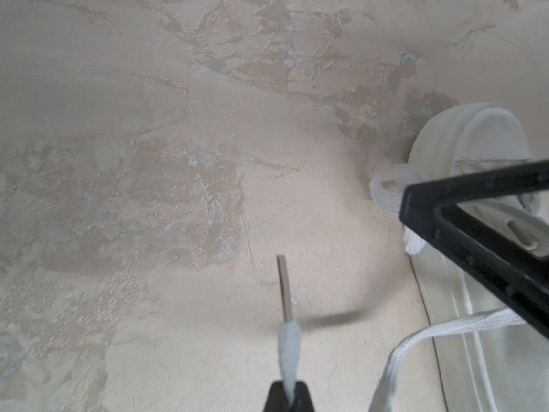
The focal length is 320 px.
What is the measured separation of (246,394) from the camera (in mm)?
200

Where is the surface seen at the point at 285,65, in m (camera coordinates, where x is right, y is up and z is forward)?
(0.009, 0.104, 0.258)

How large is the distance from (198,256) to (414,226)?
0.136 metres

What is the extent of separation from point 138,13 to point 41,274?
0.580ft

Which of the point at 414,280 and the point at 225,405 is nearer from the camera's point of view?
the point at 225,405

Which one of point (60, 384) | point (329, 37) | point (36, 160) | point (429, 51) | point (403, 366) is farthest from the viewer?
point (429, 51)

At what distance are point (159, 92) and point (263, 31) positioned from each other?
9.5cm

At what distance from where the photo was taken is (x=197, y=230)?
21.5cm

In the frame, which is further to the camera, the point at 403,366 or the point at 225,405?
the point at 403,366

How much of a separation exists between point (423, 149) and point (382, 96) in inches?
2.30

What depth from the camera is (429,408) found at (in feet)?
0.733

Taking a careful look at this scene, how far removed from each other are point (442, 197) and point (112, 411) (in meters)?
0.203

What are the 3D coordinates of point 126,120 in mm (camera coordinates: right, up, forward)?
(-97, 53, 221)

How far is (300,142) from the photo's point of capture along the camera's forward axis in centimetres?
24.6

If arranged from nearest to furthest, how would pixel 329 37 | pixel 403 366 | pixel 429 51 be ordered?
pixel 403 366 → pixel 329 37 → pixel 429 51

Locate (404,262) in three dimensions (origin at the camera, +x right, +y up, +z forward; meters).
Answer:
(0.102, -0.041, 0.244)

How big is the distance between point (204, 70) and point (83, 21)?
8.3 cm

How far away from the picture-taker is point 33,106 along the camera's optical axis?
210mm

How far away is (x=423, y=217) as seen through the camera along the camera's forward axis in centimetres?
13.1

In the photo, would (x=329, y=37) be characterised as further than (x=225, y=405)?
Yes

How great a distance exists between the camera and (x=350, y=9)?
0.286 m

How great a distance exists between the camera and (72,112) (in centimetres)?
21.4

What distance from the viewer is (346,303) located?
0.744 feet
